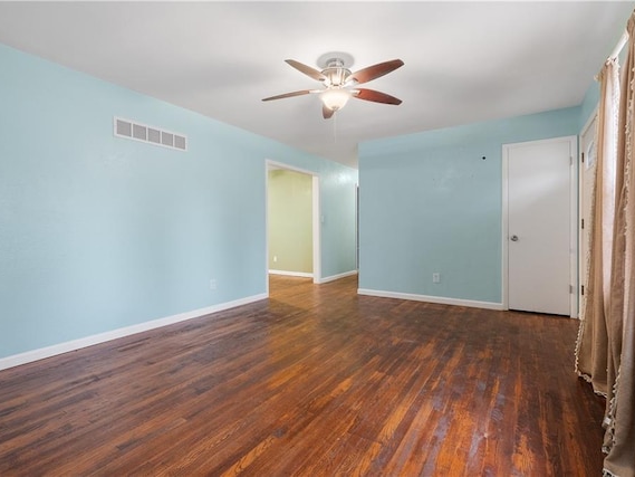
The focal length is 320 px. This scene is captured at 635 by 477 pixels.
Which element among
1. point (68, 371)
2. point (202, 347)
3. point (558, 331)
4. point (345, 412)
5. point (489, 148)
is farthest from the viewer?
point (489, 148)

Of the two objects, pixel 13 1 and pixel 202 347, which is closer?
pixel 13 1

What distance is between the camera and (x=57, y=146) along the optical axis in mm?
2666

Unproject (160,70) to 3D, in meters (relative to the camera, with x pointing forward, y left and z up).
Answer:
(2.78, 1.41, 1.49)

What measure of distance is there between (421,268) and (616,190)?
3.16 metres

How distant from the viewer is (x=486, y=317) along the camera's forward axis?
391 cm

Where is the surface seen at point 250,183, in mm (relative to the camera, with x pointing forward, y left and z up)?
(4619, 991, 803)

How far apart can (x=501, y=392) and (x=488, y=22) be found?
8.17 ft

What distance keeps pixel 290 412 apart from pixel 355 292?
3.64 m

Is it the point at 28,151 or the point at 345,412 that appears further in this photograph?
the point at 28,151

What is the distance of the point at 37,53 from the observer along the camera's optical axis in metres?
2.48

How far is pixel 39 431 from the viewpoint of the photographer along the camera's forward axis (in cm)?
167

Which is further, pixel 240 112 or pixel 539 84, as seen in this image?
pixel 240 112

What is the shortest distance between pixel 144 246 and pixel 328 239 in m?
3.80

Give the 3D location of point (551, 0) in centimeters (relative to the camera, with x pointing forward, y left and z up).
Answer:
(200, -144, 147)

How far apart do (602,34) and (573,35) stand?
20cm

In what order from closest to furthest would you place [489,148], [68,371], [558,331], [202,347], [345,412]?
[345,412]
[68,371]
[202,347]
[558,331]
[489,148]

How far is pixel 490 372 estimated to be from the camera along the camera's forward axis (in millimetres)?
2437

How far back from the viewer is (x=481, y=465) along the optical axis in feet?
4.86

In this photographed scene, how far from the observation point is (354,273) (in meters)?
7.44

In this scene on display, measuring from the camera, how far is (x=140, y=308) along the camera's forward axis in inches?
129

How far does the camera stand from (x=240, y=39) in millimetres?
2332

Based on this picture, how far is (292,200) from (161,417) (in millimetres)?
5660
